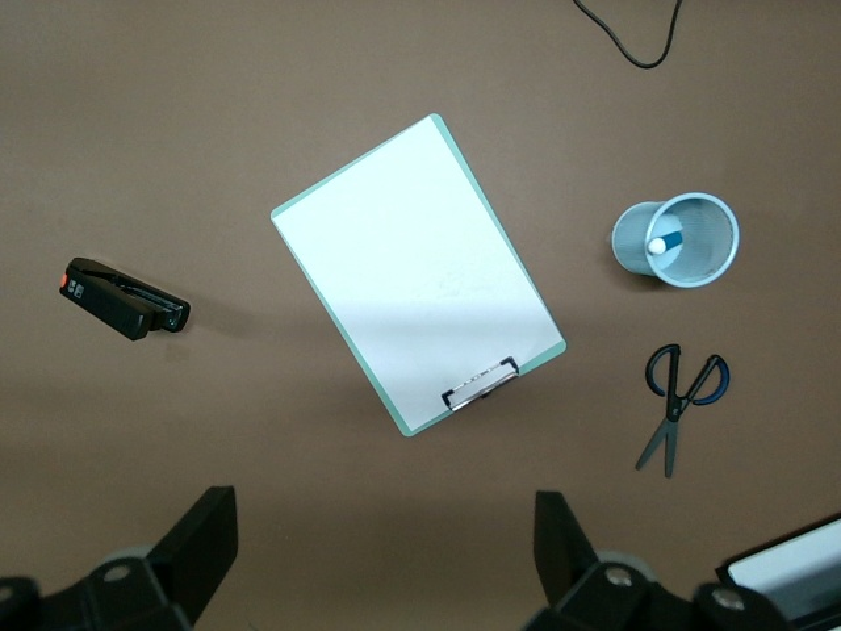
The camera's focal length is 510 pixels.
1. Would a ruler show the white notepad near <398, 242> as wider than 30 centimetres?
no
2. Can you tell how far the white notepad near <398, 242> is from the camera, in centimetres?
57.9 centimetres
